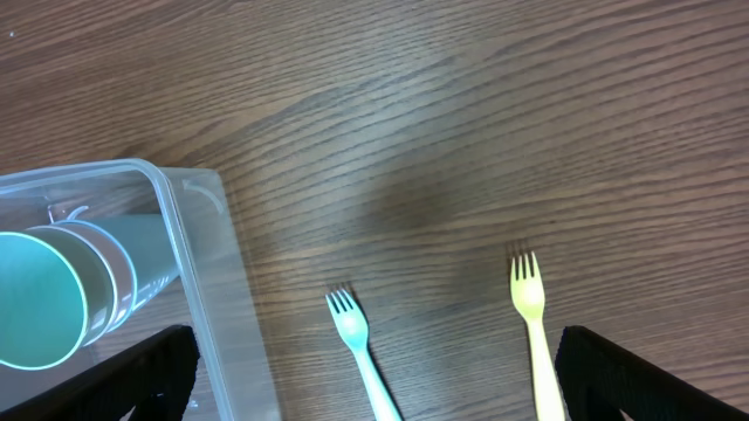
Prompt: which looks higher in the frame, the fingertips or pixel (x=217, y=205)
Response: pixel (x=217, y=205)

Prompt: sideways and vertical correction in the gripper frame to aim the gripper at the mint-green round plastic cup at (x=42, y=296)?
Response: 18.5 centimeters left; 6.1 centimeters down

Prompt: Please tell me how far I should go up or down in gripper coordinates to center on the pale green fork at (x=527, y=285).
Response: 11.0 centimeters down

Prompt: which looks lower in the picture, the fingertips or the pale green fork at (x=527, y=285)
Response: the fingertips

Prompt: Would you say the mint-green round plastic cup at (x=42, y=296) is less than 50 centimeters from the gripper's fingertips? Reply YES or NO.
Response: YES

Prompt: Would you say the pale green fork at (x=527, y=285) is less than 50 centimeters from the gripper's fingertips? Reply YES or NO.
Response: YES

